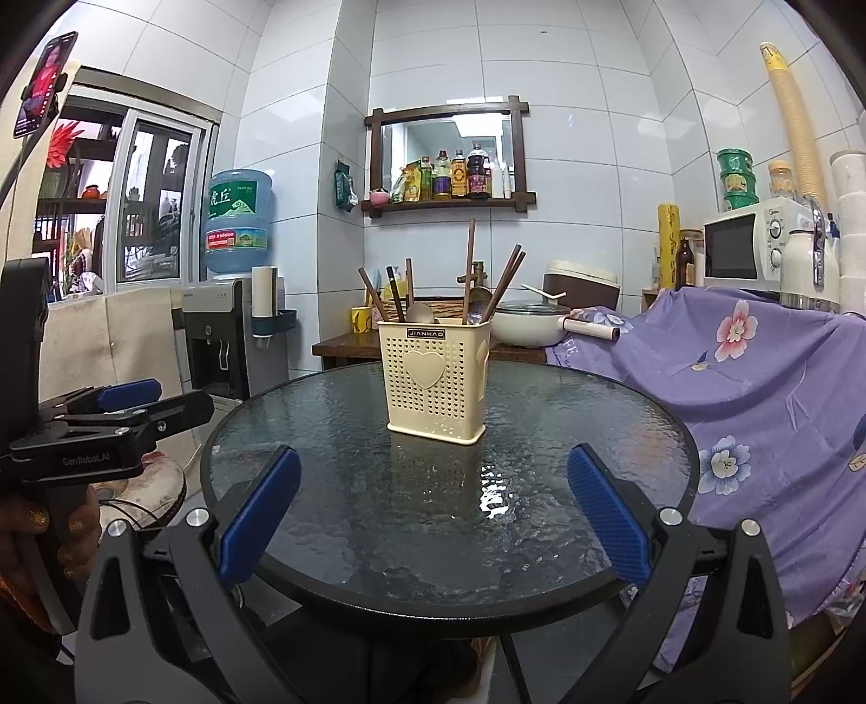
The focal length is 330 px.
Which is the more distant of the purple flowered cloth and the basket near [434, 365]? -> It would be the purple flowered cloth.
Quick check: width of the basket near [434, 365]? Use centimeters. -> About 13.8 centimetres across.
Kindly provide the distance between the basket near [434, 365] and the purple flowered cloth near [717, 355]. Use centimeters. -> About 74.6 centimetres apart.
